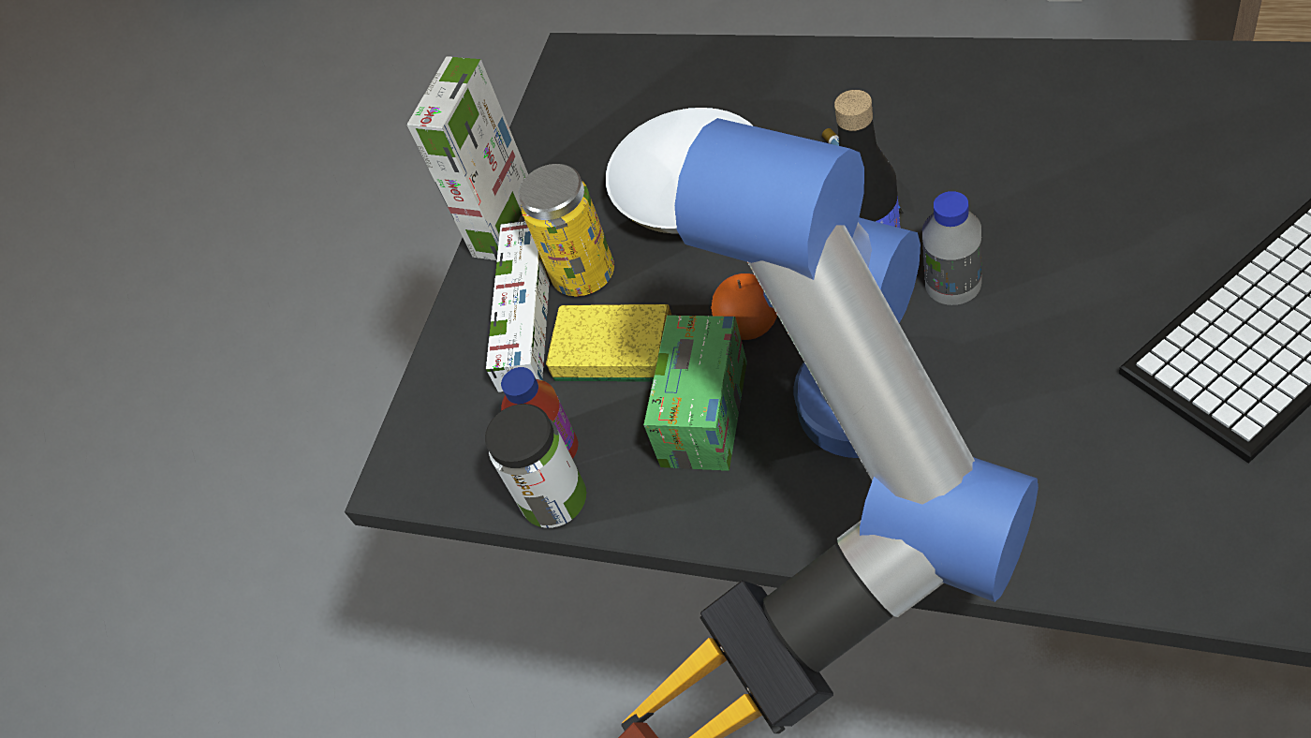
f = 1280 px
From where the picture was taken, the jar located at 566,229 is about 1.21 m away.
How much farther the spot at 125,433 is than the sponge located at 607,342 from the camera: 1.38 m.
Of the spot at 450,249 and the box located at 470,153, the one sitting further away is the spot at 450,249.
The distance from the camera to the spot at 114,727 is 2.21 m.
In this image, the depth of the spot at 977,249 is roughly 1.14 m.
